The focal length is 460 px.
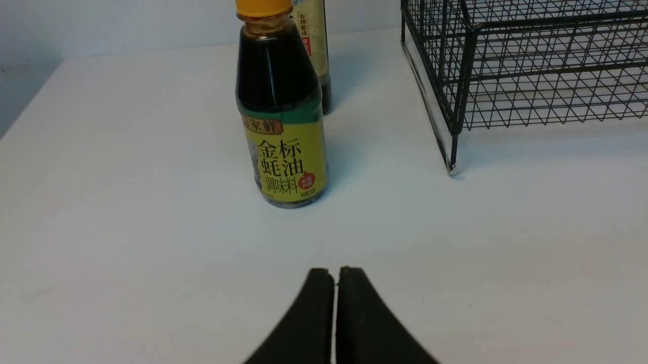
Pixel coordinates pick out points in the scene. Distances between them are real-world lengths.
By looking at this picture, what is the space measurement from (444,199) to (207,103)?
257 millimetres

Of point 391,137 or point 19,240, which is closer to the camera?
point 19,240

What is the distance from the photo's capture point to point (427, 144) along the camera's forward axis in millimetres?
390

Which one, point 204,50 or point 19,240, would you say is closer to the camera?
point 19,240

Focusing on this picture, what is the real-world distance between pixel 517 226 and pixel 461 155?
0.083m

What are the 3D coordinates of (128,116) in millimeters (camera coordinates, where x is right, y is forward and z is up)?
(-194, 450, 70)

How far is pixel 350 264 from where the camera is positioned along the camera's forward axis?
29.9 centimetres

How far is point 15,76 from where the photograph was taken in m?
0.530

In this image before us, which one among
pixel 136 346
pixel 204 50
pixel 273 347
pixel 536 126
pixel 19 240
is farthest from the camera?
pixel 204 50

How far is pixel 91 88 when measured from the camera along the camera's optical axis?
497mm

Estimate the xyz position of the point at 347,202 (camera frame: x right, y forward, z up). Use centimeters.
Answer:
(1.6, 34.2, -1.1)

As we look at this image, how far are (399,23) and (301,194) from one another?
326 mm

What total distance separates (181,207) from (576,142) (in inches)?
12.66

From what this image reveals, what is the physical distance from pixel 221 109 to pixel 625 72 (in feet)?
1.304

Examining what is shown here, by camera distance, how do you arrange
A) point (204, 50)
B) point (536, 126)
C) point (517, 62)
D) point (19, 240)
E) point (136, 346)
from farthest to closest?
point (204, 50) → point (517, 62) → point (536, 126) → point (19, 240) → point (136, 346)

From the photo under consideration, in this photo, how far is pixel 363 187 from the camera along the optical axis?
1.157ft

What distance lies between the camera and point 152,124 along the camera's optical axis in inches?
17.19

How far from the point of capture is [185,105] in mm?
459

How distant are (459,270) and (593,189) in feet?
0.432

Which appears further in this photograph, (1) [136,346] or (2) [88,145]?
(2) [88,145]

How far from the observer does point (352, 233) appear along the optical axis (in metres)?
0.319

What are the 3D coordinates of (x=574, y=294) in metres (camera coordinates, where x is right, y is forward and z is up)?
(0.147, 0.272, -0.064)

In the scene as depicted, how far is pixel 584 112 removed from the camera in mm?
409
